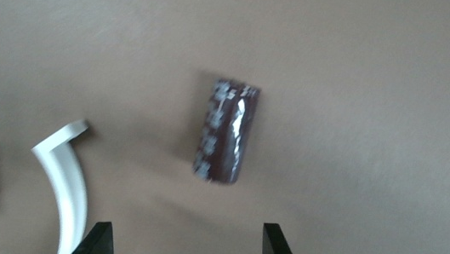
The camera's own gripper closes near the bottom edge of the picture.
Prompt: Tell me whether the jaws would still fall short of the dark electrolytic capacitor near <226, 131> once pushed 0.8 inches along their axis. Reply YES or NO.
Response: YES

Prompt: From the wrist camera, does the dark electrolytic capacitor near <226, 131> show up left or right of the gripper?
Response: That's right.

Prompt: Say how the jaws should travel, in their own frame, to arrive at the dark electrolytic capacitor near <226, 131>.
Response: Move the gripper 0.8 inches right, 2.1 inches up and 1.4 inches forward.

